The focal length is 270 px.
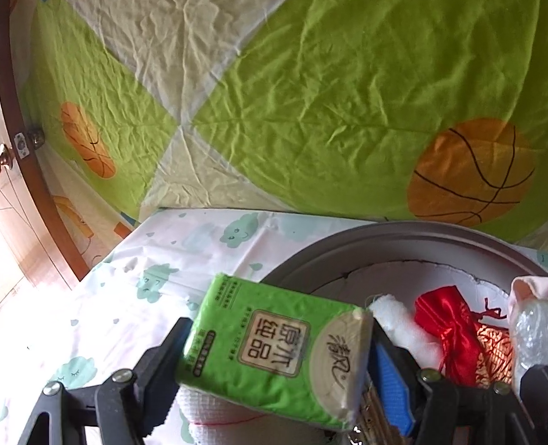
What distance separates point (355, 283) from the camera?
0.717 ft

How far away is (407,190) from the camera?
0.815 ft

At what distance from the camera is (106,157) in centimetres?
37.8

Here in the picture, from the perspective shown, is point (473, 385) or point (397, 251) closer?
point (473, 385)

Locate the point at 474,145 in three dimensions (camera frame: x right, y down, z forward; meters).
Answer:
(0.184, -0.077, 0.190)

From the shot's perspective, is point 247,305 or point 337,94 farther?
point 337,94

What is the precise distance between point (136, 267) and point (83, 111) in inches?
10.78

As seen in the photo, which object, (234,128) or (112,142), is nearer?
(234,128)

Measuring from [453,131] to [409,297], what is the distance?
155mm

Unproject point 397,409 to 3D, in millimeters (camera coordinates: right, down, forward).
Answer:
(41, 60, 65)

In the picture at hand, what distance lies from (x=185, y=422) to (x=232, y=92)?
28.7 centimetres

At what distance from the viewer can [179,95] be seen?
26.2 centimetres

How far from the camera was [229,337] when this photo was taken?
0.089m

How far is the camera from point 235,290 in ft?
0.340

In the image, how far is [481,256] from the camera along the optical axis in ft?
0.600

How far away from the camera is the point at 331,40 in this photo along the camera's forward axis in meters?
0.186

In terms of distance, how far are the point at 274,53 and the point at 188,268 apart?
240 millimetres
